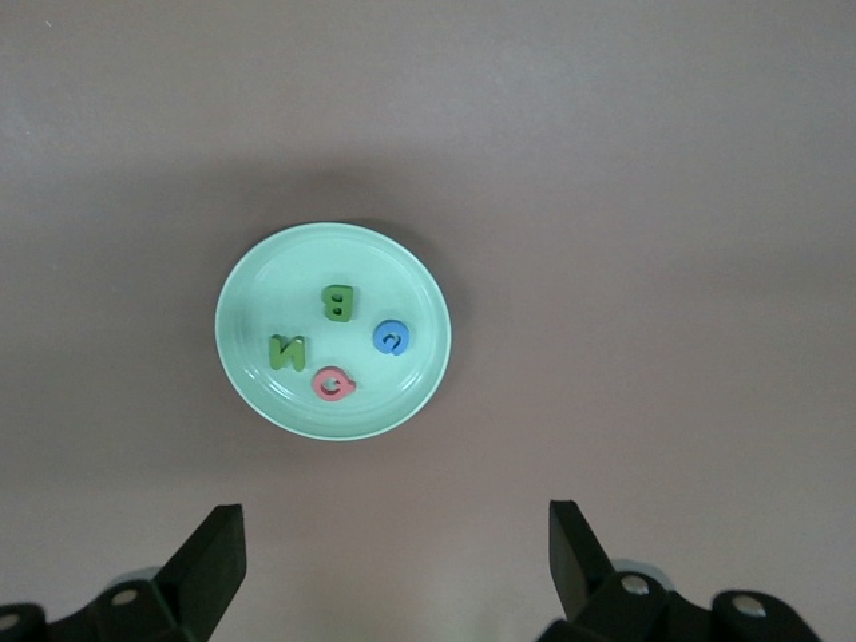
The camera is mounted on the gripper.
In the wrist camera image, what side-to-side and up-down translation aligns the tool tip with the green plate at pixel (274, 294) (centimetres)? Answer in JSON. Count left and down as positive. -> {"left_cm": 12.1, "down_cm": -5.1}
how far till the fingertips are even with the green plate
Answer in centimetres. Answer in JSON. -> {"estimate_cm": 29.1}
